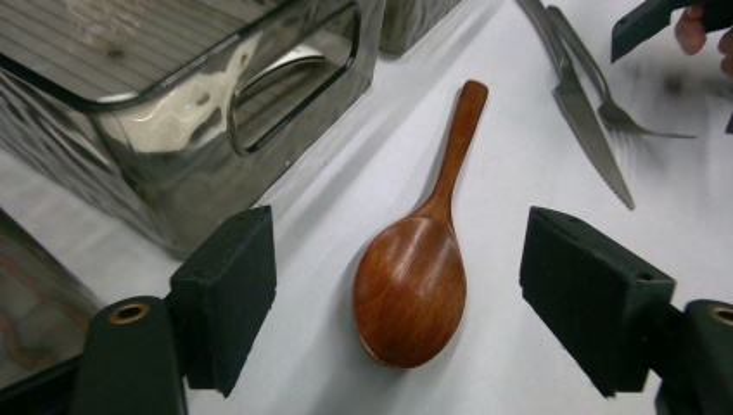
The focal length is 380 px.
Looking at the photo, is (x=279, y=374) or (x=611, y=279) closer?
(x=611, y=279)

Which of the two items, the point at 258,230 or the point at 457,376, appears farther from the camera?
the point at 457,376

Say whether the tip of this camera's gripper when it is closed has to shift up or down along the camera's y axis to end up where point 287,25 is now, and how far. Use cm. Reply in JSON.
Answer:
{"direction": "up", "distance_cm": 6.8}

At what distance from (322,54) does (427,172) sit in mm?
102

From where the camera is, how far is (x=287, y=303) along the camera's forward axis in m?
0.144

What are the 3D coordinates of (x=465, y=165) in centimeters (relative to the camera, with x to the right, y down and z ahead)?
(5.3, -2.3, 19.9)

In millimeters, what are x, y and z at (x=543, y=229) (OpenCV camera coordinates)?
(41, 5, 87)

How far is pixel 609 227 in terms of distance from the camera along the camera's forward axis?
18.8cm

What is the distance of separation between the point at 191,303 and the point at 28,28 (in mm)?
253

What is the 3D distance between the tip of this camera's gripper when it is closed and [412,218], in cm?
4.6

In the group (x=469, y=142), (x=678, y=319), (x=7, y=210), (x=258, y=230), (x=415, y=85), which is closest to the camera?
(x=678, y=319)

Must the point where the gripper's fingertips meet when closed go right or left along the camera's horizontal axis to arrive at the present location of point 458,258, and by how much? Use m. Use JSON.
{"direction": "right", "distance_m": 0.028}

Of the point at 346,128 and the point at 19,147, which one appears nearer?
the point at 19,147

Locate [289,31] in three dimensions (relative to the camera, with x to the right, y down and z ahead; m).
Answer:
(-0.026, -0.060, 0.128)

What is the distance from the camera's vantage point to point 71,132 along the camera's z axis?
10.2cm

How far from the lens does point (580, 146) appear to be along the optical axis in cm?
22.2

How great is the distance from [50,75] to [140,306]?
205 millimetres

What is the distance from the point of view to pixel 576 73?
26.1 centimetres

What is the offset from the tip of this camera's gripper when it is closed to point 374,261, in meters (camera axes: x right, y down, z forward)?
(-0.007, 0.013, 0.028)

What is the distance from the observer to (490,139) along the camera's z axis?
21.4 centimetres

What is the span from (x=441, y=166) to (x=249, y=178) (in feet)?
0.300

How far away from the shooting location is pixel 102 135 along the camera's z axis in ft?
0.302

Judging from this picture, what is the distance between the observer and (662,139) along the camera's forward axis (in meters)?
0.237

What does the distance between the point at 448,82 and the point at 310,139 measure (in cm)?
10.8

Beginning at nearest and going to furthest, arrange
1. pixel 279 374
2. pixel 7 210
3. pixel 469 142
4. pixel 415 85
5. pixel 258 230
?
1. pixel 258 230
2. pixel 279 374
3. pixel 7 210
4. pixel 469 142
5. pixel 415 85

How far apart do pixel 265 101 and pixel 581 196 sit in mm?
177

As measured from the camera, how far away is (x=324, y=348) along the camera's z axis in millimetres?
136
